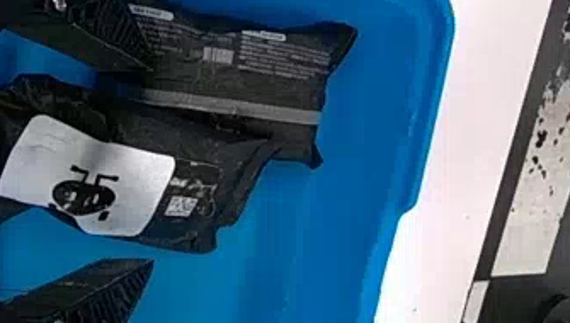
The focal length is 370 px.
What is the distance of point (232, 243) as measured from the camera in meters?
0.247

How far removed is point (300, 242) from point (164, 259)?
93 millimetres

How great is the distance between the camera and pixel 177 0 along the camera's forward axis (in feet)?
0.626

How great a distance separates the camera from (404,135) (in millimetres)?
199

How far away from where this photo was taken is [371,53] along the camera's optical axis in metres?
0.216

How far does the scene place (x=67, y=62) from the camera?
0.186m

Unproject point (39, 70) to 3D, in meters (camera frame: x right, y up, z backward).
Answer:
(-0.122, 0.046, -0.182)

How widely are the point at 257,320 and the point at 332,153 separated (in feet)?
0.446

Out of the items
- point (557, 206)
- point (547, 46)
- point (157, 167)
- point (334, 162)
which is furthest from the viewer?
point (557, 206)

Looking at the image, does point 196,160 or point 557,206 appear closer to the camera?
point 196,160

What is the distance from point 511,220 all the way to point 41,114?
6.011 feet

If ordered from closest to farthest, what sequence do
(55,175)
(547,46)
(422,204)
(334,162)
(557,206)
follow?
1. (55,175)
2. (334,162)
3. (422,204)
4. (547,46)
5. (557,206)

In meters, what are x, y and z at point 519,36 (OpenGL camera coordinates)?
(0.205, 0.109, -0.320)

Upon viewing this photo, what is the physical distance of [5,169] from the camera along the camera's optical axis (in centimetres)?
13.7

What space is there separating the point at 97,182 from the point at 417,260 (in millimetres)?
272

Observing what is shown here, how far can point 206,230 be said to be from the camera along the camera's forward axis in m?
0.209

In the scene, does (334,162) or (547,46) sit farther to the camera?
(547,46)

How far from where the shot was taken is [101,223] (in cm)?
16.8

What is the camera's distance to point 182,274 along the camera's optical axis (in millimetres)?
237

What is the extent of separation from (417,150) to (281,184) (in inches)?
3.66

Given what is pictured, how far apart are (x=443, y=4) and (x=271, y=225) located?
16.8 cm

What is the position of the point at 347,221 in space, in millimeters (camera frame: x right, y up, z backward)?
(39, -38, -229)

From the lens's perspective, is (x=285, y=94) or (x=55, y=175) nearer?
(x=55, y=175)
